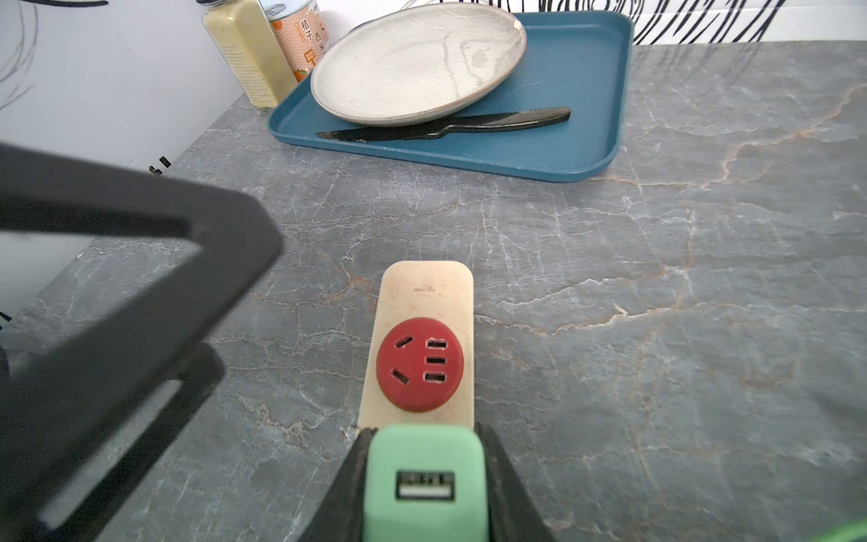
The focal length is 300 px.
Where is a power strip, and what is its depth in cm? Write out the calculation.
Location: (424, 290)
Edges: (370, 345), (473, 344)
Apparent span = √((473 - 370)² + (345 - 344)²) = 103 px
Physical span ≈ 4.6 cm
Distance from the camera = focal length · physical span / apparent span = 300 · 4.6 / 103 = 13.4 cm
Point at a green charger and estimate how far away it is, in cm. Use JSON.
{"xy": [424, 487], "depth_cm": 6.8}
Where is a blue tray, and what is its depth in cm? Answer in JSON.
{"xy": [577, 117], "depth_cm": 23.5}
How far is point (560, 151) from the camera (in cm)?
22.0
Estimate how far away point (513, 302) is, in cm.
16.9
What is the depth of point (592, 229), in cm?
18.5
